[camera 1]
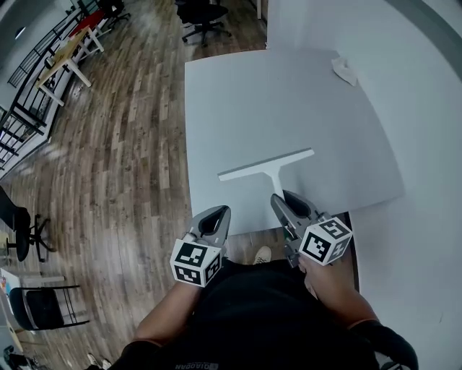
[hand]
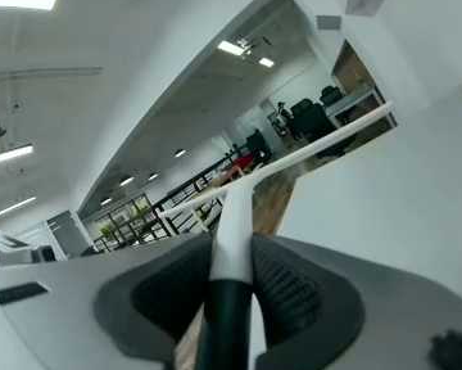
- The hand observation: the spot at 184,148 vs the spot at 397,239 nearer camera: spot at 397,239
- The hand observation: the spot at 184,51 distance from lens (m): 1.79
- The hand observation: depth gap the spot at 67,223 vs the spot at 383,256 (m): 4.82
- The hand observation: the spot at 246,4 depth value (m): 1.30
